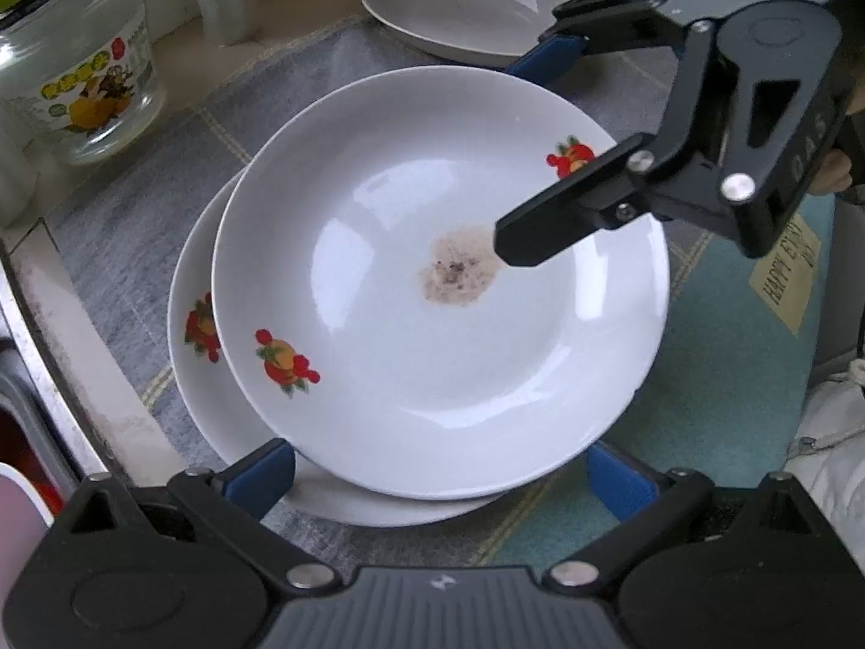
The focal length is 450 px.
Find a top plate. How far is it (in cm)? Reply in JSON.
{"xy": [447, 317], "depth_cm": 17.1}
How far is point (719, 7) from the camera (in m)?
0.09
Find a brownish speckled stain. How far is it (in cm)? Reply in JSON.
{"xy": [457, 275], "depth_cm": 17.5}
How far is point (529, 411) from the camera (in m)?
0.15
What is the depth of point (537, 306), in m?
0.17
